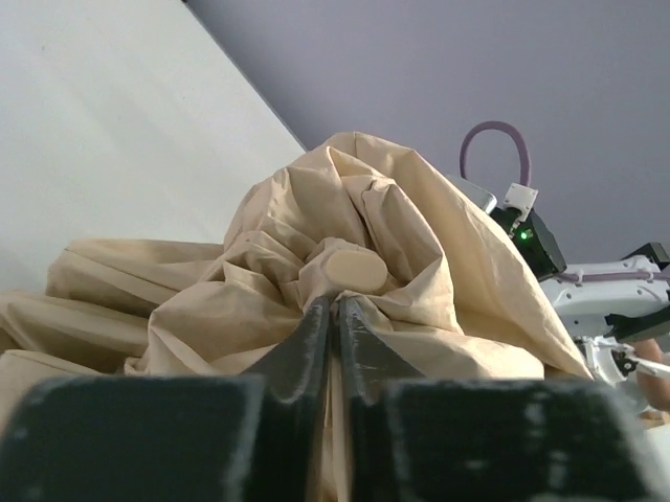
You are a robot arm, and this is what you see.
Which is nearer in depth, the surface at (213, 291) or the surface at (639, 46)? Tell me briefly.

That's the surface at (213, 291).

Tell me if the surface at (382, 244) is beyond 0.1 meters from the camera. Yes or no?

yes

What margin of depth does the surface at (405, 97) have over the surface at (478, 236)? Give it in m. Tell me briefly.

Roughly 0.572 meters farther from the camera.

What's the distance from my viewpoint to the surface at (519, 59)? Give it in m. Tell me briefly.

Close to 0.669 meters.

